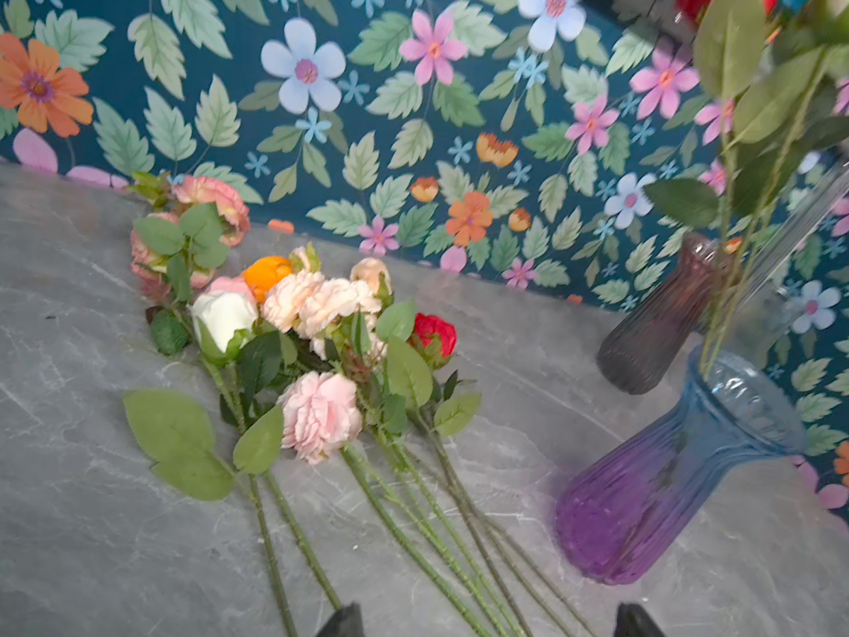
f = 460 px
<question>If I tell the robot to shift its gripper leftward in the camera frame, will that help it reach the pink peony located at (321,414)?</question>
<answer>yes</answer>
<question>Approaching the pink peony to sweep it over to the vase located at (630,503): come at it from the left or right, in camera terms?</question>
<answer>left</answer>
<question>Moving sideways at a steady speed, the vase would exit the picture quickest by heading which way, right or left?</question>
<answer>right</answer>
